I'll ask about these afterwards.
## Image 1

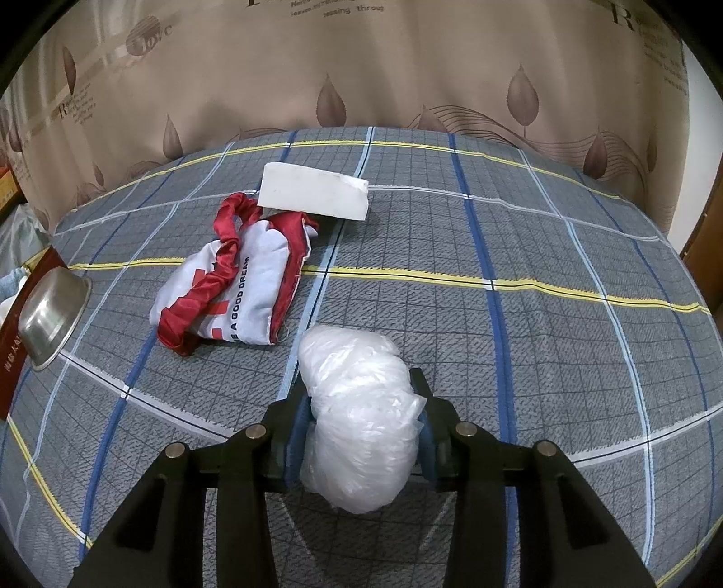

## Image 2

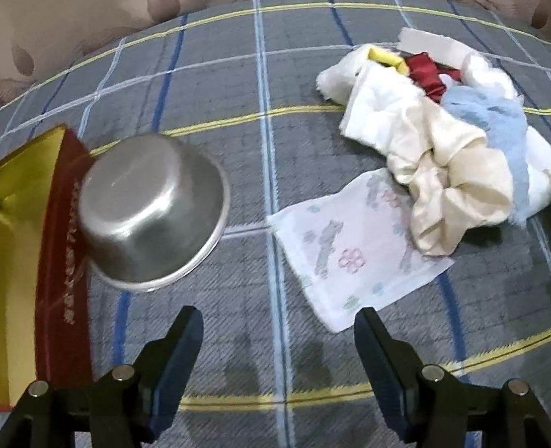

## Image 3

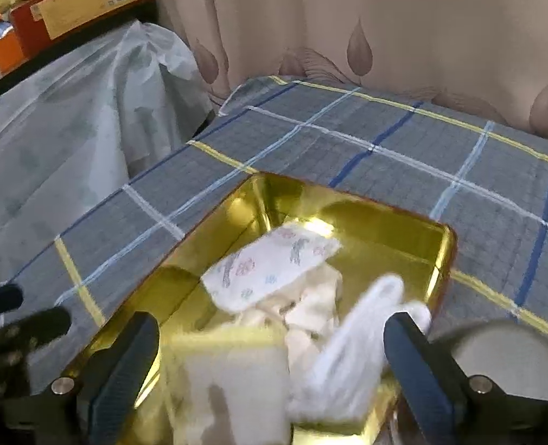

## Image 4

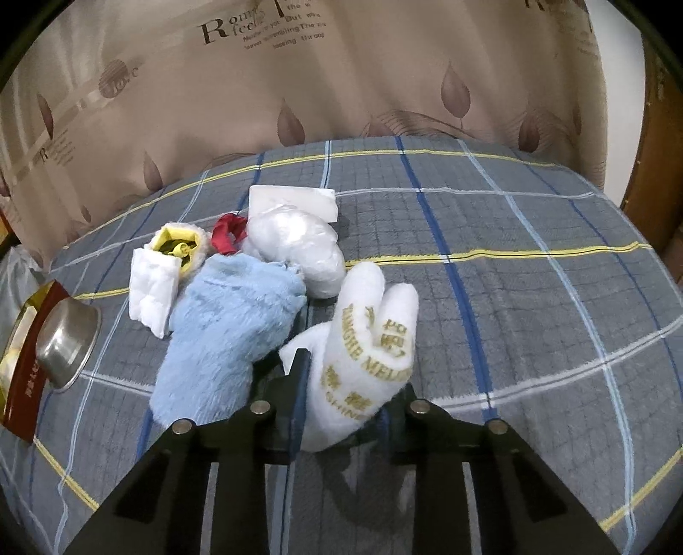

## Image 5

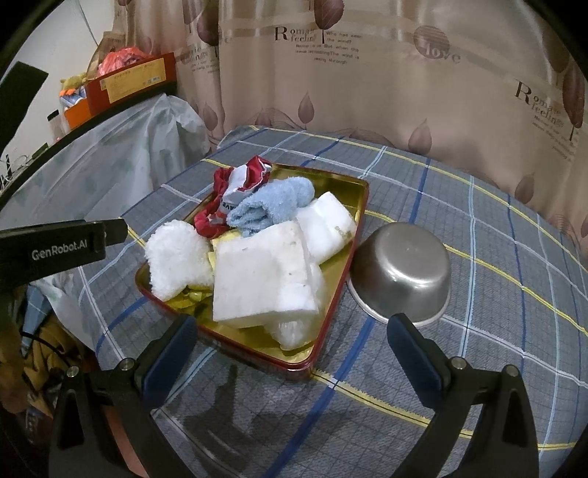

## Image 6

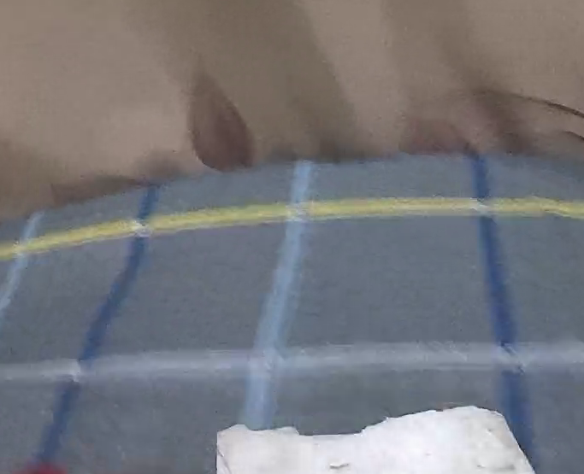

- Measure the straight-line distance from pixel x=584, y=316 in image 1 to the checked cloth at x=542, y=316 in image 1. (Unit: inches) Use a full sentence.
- The real-world distance between pixel x=584, y=316 in image 1 and the checked cloth at x=542, y=316 in image 1 is approximately 1.5 in.
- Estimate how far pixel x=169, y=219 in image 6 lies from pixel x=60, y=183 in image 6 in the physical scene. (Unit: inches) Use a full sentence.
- The segment joining pixel x=60, y=183 in image 6 and pixel x=169, y=219 in image 6 has a length of 4.5 in.
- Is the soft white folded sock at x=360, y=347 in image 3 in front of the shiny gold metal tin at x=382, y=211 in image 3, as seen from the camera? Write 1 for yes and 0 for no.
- 1
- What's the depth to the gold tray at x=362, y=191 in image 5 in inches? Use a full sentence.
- The camera sees the gold tray at x=362, y=191 in image 5 at a depth of 10.5 in.
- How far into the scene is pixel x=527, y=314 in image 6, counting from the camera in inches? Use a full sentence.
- In camera coordinates, pixel x=527, y=314 in image 6 has a depth of 8.5 in.
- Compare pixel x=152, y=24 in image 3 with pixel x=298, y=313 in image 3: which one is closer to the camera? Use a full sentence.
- Of pixel x=152, y=24 in image 3 and pixel x=298, y=313 in image 3, the lower depth value goes to pixel x=298, y=313 in image 3.
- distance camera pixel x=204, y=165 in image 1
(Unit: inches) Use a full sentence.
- The distance between the lens and pixel x=204, y=165 in image 1 is 12.5 in.
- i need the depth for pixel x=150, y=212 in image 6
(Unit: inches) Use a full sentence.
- The z-distance from the camera to pixel x=150, y=212 in image 6 is 13.3 in.
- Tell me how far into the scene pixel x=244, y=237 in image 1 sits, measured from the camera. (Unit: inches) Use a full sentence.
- Pixel x=244, y=237 in image 1 lies at roughly 6.2 in from the camera.
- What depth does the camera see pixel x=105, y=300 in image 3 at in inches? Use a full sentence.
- The depth of pixel x=105, y=300 in image 3 is 10.5 in.
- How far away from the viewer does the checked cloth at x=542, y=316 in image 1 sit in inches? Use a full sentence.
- The picture puts the checked cloth at x=542, y=316 in image 1 at a depth of 5.6 in.
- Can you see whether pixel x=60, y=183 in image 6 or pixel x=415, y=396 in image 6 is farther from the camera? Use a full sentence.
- Of pixel x=60, y=183 in image 6 and pixel x=415, y=396 in image 6, the one sitting further away is pixel x=60, y=183 in image 6.
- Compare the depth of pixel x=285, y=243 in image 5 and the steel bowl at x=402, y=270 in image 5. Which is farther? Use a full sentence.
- In terms of distance to the camera, between pixel x=285, y=243 in image 5 and the steel bowl at x=402, y=270 in image 5 the larger belongs to the steel bowl at x=402, y=270 in image 5.
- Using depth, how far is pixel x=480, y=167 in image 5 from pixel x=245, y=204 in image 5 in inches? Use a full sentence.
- A straight line from pixel x=480, y=167 in image 5 to pixel x=245, y=204 in image 5 would be 19.2 in long.
